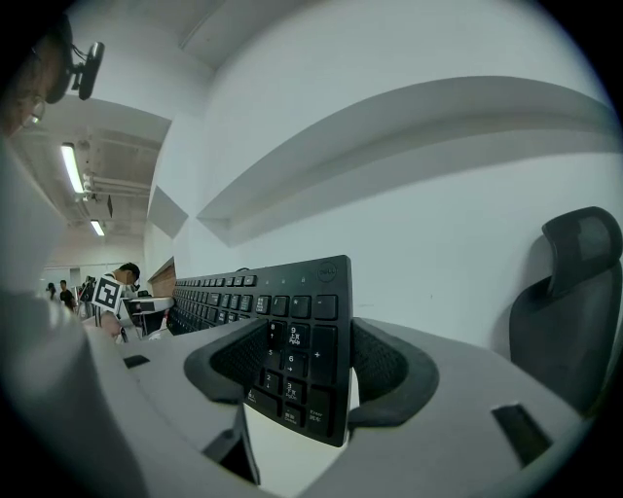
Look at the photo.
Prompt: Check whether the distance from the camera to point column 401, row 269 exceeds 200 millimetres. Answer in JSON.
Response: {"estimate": true}

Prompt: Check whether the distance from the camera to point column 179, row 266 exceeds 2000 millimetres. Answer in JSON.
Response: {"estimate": false}

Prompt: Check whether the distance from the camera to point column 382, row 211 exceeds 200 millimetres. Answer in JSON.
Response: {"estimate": true}

